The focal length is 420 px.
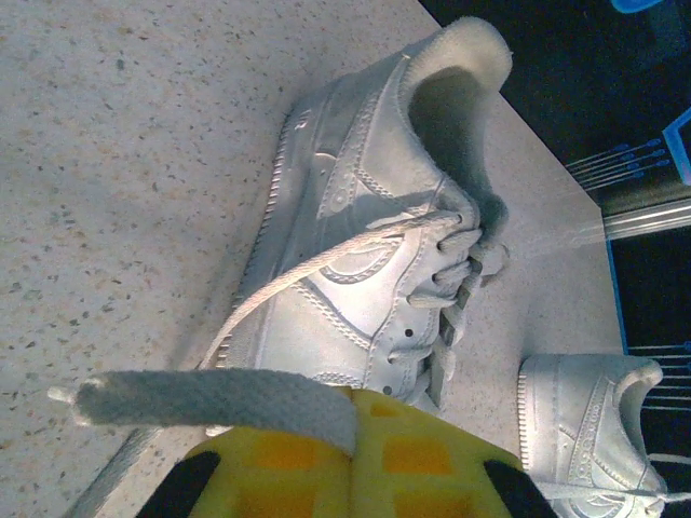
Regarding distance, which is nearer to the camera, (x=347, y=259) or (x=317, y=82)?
(x=347, y=259)

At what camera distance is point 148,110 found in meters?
0.19

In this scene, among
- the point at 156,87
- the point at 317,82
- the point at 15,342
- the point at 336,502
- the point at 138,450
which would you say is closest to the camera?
the point at 336,502

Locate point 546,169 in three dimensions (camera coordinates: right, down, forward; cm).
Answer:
(30.4, -13.4, 63.1)

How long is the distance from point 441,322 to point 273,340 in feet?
0.24

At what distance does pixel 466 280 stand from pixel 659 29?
0.47 meters

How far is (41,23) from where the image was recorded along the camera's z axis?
0.17 metres

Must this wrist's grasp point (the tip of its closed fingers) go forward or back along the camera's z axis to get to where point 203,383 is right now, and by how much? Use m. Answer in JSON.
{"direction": "back", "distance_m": 0.026}

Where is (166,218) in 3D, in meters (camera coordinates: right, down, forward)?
(-0.081, -0.018, 0.191)

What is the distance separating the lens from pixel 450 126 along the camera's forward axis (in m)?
0.23

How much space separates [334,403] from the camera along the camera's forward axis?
2.96 inches

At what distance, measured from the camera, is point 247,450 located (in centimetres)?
6.6

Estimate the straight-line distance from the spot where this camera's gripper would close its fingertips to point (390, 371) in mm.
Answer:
85

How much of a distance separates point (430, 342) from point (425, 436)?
0.11 metres

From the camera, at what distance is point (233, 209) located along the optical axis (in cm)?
21.7

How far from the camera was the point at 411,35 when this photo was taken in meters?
0.40

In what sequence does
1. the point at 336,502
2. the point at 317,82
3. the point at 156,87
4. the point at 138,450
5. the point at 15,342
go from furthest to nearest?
the point at 317,82 > the point at 156,87 > the point at 138,450 > the point at 15,342 > the point at 336,502

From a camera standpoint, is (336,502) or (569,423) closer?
(336,502)

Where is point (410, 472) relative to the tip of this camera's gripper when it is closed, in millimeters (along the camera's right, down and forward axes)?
(9, -2, -30)

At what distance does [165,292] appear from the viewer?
184mm

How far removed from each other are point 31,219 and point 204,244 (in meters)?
0.07

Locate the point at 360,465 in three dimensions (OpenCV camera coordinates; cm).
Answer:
(0.2, 3.1, 6.2)

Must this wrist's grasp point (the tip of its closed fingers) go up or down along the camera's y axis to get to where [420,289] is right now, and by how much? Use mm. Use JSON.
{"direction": "up", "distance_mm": 21}

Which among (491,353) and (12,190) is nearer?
(12,190)

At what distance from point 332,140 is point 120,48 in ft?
0.34

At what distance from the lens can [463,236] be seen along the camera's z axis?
0.570 feet

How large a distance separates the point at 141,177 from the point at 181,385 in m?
0.15
